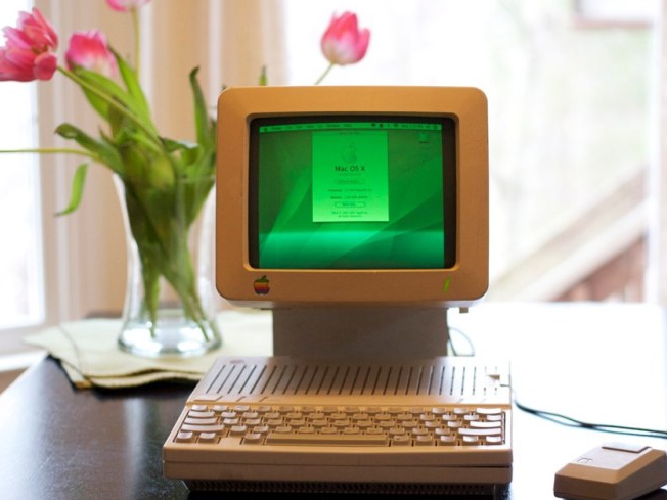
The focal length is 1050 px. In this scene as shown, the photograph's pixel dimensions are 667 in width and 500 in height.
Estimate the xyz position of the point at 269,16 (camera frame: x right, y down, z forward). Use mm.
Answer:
(-135, -493, 2232)

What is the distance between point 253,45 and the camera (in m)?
2.22

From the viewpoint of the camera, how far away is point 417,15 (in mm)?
2841

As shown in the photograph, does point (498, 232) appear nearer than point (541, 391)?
No

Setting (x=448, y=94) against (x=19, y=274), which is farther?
(x=19, y=274)

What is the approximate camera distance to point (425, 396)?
1042 mm

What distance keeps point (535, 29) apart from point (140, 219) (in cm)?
199

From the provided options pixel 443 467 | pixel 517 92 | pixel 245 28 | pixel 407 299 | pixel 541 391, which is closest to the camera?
pixel 443 467

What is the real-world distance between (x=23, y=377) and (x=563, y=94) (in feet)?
7.30

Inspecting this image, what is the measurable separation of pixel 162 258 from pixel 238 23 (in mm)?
909

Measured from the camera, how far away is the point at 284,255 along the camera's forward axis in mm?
1122

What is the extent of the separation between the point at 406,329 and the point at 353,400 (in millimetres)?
178

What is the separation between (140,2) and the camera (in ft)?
4.68

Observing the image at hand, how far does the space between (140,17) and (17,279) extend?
648 mm

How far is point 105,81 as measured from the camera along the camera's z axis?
4.59 feet

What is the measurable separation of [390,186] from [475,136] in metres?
0.10

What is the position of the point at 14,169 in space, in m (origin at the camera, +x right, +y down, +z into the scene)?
(-0.70, -0.18, 2.33)

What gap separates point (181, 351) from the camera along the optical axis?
4.78 ft

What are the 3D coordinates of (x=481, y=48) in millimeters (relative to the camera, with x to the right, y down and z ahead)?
(430, -587, 3057)

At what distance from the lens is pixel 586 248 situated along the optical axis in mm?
3317

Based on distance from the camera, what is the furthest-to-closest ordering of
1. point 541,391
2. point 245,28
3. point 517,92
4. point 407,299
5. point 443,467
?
1. point 517,92
2. point 245,28
3. point 541,391
4. point 407,299
5. point 443,467

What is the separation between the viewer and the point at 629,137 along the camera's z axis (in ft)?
10.8
